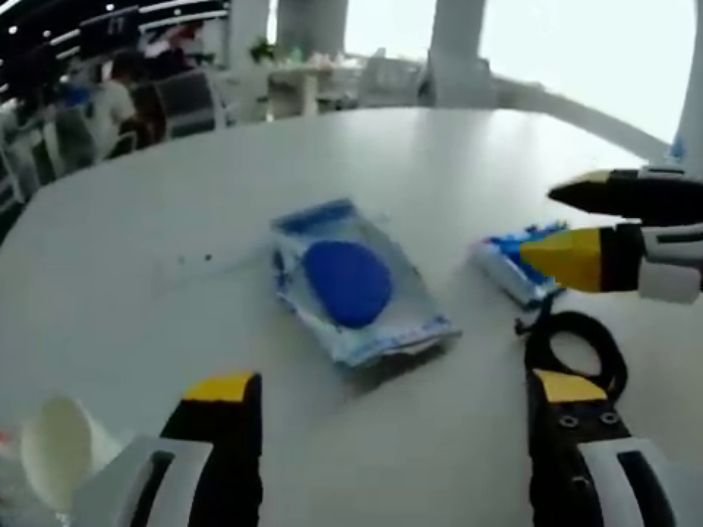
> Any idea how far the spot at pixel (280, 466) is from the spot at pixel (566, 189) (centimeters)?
Approximately 26.0 cm.
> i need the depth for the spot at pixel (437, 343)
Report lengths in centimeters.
Approximately 24.7 cm.
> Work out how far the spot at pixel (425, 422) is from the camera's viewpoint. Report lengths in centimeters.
Approximately 19.3 cm.
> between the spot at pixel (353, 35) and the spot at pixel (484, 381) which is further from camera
The spot at pixel (353, 35).
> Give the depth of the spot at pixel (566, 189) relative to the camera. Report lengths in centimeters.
Approximately 16.4 cm.
